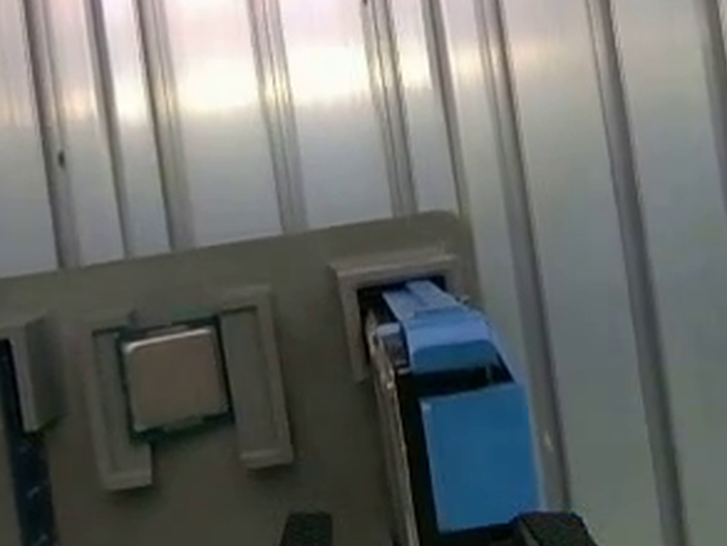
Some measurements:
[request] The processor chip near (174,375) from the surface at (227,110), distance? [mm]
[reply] 94
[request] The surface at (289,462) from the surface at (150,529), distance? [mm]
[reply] 53
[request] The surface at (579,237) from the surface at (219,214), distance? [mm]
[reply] 129
